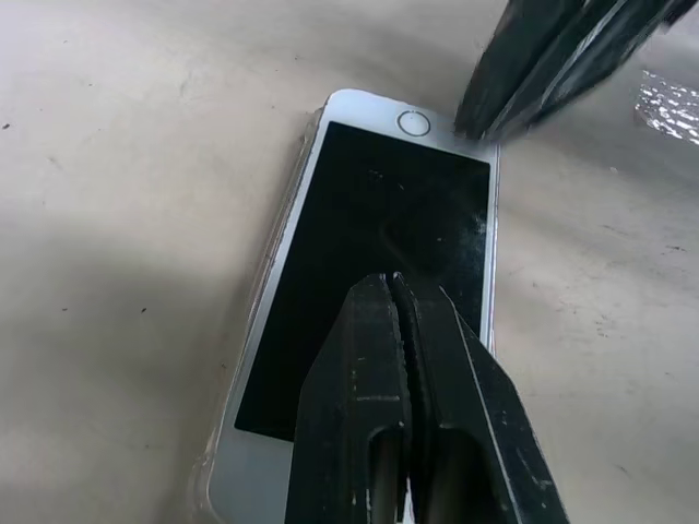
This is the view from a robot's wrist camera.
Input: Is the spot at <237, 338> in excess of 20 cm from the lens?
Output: No.
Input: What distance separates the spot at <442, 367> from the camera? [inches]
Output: About 2.4 in.
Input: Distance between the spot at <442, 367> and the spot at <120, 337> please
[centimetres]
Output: About 7.5 cm.
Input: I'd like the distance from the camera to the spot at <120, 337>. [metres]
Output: About 0.098 m.
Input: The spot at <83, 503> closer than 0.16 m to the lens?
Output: Yes.
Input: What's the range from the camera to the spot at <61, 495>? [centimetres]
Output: About 8.1 cm.
